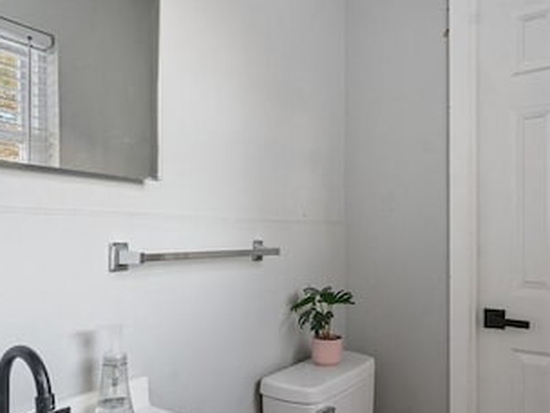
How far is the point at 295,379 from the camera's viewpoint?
52.0 inches

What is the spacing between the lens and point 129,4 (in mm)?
1080

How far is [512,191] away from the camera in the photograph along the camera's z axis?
1472 mm

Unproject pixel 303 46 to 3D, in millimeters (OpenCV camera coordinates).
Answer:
(93, -510, 1646)

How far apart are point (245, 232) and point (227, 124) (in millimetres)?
289

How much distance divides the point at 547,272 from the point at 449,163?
1.41ft

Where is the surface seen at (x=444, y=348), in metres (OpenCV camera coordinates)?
(0.54, 0.45, 1.55)

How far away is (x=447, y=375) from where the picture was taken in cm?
153

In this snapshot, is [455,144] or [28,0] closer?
[28,0]

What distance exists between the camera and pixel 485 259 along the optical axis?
150 cm

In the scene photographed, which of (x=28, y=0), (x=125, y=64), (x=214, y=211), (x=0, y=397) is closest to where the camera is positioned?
(x=0, y=397)

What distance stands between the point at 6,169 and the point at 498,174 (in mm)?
1291

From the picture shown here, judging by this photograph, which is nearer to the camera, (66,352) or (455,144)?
(66,352)

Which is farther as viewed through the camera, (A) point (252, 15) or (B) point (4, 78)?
(A) point (252, 15)

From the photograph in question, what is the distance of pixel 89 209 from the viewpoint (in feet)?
3.20

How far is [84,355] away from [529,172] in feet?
4.18

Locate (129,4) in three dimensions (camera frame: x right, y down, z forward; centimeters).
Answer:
(-30, -41, 108)

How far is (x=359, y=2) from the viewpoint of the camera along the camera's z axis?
183 cm

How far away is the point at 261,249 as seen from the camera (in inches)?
54.1

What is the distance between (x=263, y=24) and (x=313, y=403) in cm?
105

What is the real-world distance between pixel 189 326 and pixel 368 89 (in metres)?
1.07

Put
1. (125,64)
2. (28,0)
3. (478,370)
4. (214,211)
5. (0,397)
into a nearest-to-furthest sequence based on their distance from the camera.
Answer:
(0,397), (28,0), (125,64), (214,211), (478,370)

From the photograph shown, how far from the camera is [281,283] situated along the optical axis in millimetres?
1476
